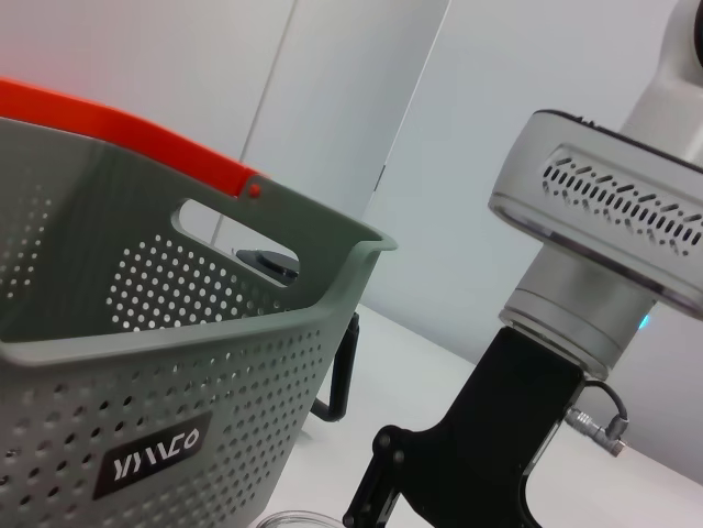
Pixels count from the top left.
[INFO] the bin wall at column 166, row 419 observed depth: 0.258 m
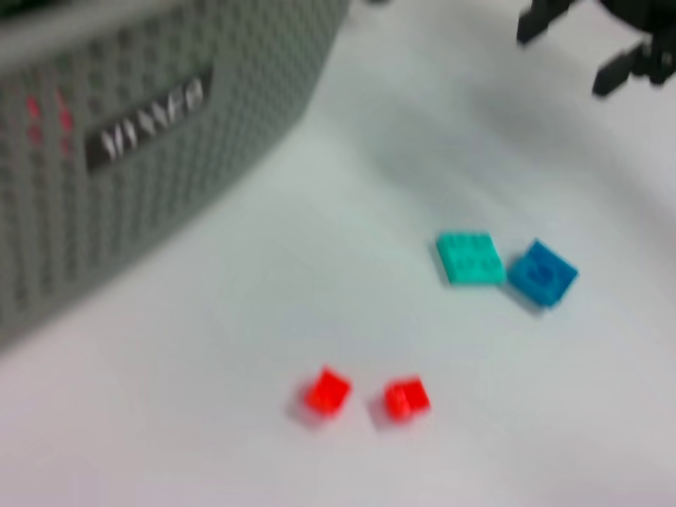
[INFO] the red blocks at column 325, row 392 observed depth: 0.280 m
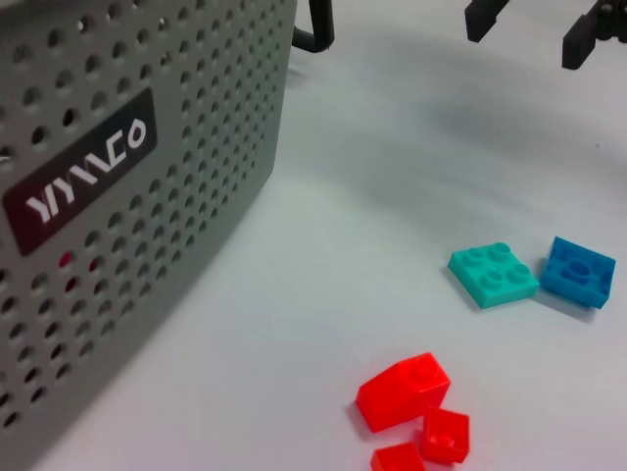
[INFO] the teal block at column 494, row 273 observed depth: 0.291 m
